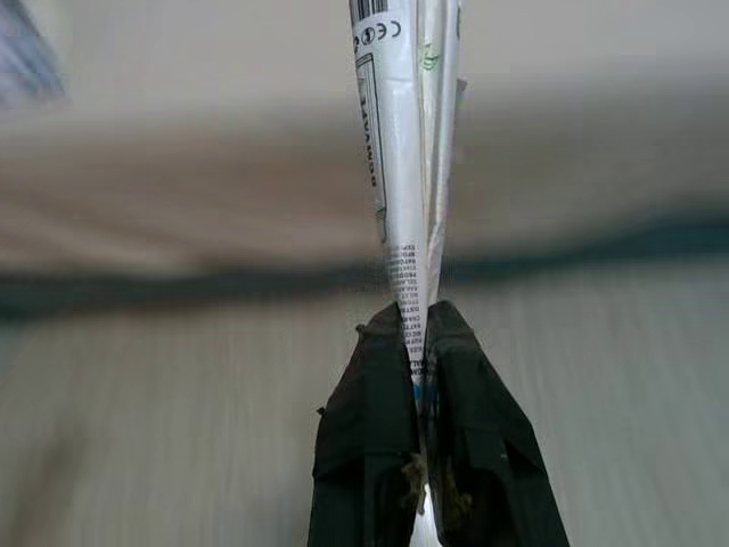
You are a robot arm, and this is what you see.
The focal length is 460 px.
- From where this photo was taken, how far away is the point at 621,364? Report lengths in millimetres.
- Approximately 633 mm.
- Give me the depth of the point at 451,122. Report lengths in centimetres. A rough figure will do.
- Maybe 10 cm.
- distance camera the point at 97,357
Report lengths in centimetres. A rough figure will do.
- Somewhere near 82 cm.
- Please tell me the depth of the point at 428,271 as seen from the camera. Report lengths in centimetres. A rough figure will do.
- Estimated at 9 cm.
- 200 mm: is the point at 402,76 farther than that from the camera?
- No
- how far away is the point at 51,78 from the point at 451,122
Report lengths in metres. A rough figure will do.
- 0.56 m or so.
